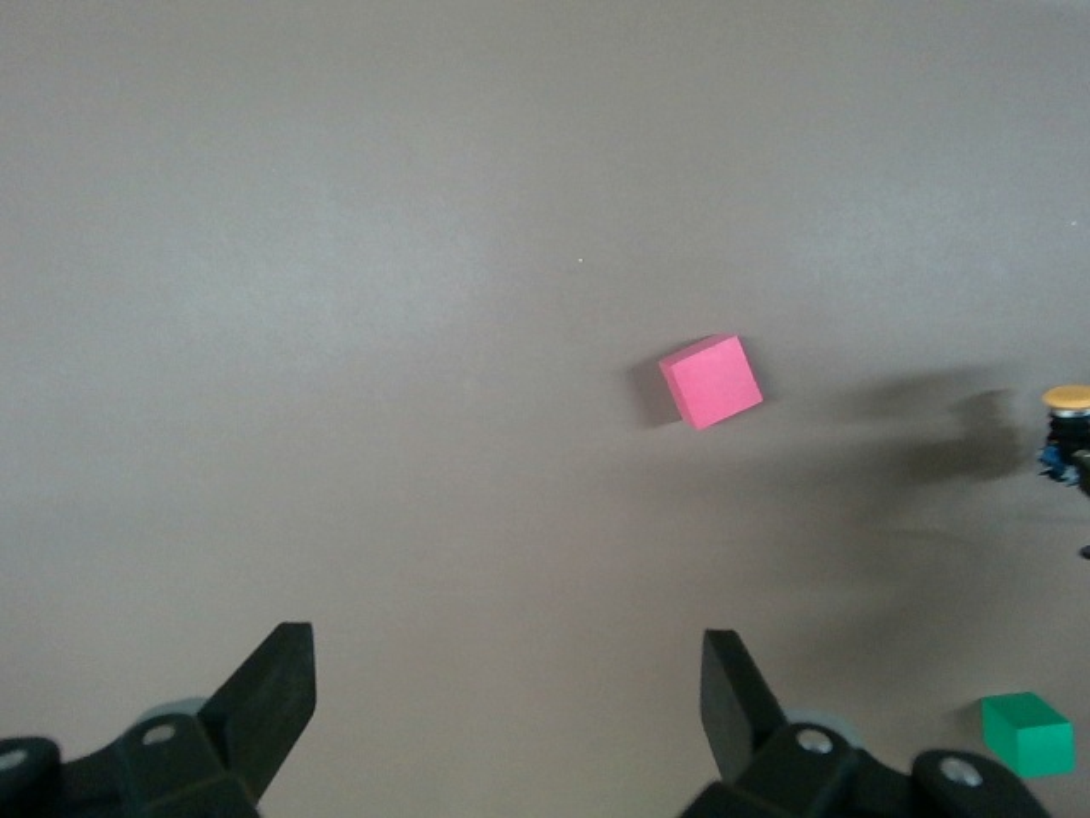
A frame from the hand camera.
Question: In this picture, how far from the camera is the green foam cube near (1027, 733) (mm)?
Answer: Looks like 594 millimetres.

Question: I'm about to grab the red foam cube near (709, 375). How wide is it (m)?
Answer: It measures about 0.066 metres.

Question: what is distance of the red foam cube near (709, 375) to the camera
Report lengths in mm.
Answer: Somewhere near 538 millimetres.

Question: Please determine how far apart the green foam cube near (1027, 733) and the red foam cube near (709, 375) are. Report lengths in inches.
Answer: Straight line: 17.5 inches.

